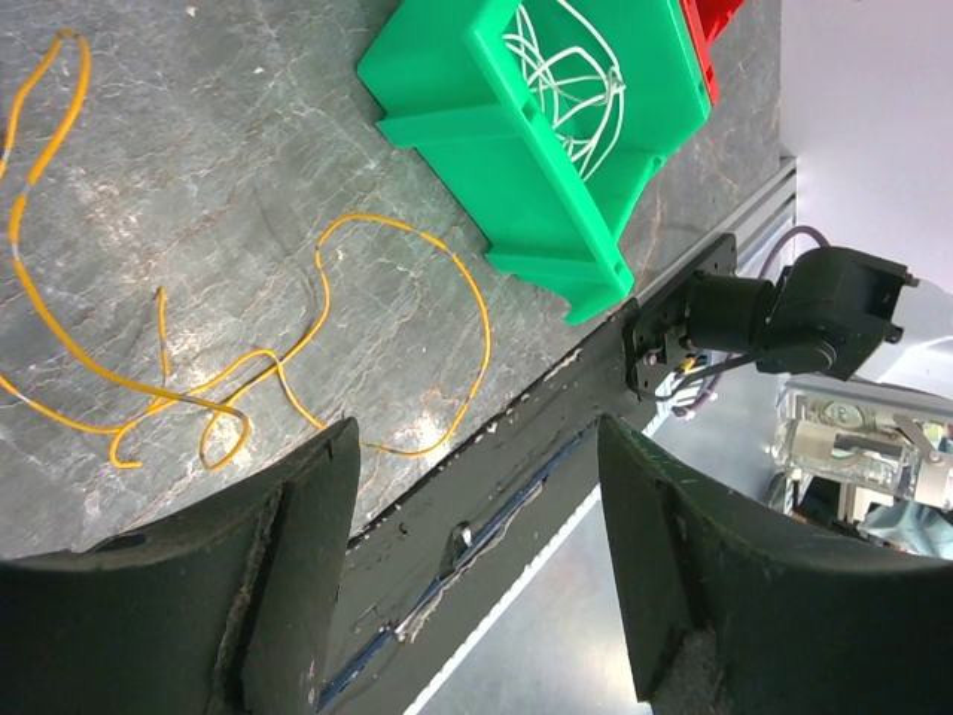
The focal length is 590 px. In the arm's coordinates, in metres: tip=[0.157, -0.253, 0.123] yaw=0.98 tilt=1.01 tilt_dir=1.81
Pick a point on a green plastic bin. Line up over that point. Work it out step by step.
Green plastic bin: pixel (444, 78)
Spot straight below the gripper: (259, 372)
Gap right in the image ≈ 0.048 m
Gap up in the image ≈ 0.107 m
Image right, in the arm's axes = (cos(yaw), sin(yaw)) = (cos(0.98), sin(0.98)) = (0.557, 0.830)
Image up, in the arm's axes = (-sin(yaw), cos(yaw)) = (-0.830, 0.557)
Move = gap right · image right + gap up · image up = 0.048 · (0.557, 0.830) + 0.107 · (-0.830, 0.557) = (-0.062, 0.099) m
Target = tip + move = (0.157, -0.253) + (-0.062, 0.099) = (0.095, -0.154) m
Distance to move = √((-0.062)² + 0.099²) = 0.117 m
Lined up before moving (within 0.02 m)? 0.117 ≥ 0.02, so no
